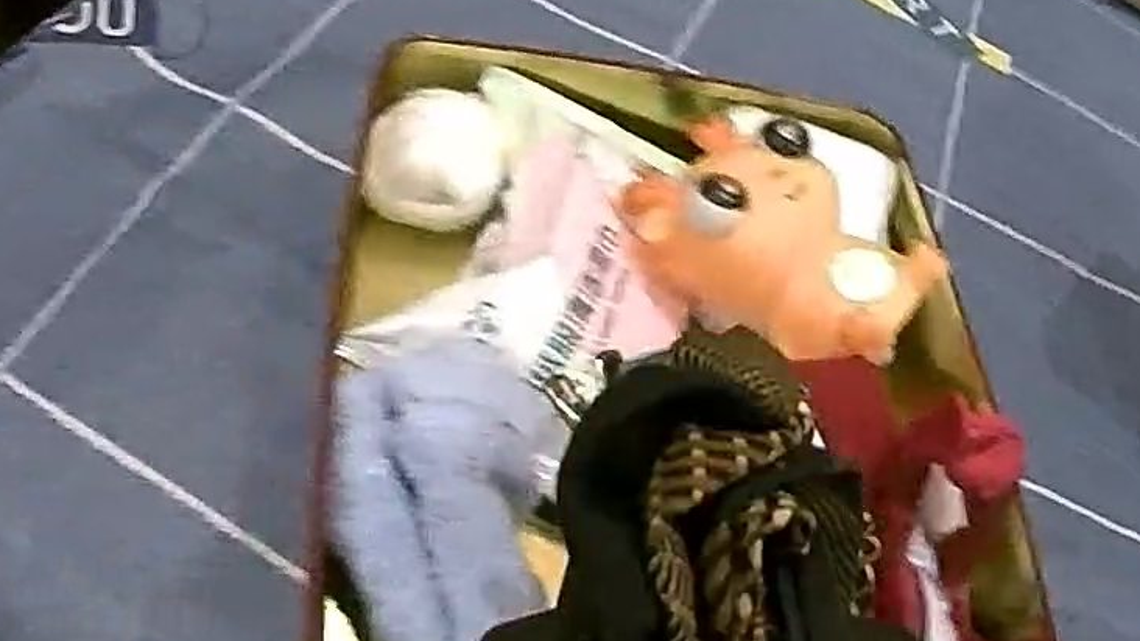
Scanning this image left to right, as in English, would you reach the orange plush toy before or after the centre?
After
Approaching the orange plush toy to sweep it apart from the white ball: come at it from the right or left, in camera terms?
Left
